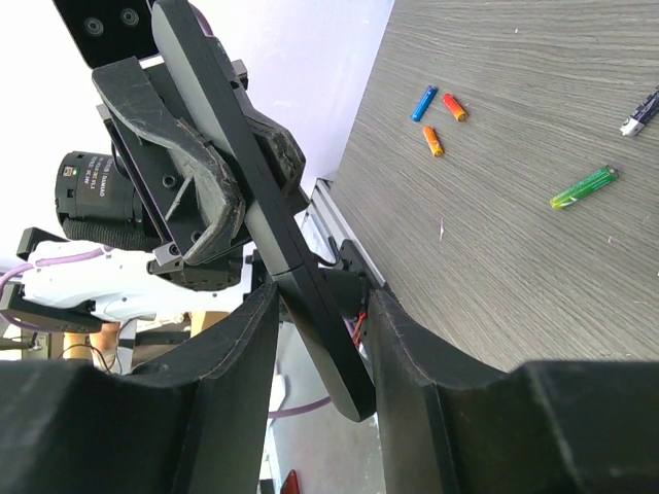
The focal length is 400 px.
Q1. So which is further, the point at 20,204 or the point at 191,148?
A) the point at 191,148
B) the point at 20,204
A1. B) the point at 20,204

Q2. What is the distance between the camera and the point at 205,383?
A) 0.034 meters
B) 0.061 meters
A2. B) 0.061 meters

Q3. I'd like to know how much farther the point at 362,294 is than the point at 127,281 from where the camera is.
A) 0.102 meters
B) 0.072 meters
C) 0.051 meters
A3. A) 0.102 meters

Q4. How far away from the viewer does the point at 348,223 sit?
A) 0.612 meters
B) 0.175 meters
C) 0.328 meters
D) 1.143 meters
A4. A) 0.612 meters

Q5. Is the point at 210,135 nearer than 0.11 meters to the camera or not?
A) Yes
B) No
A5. B) No

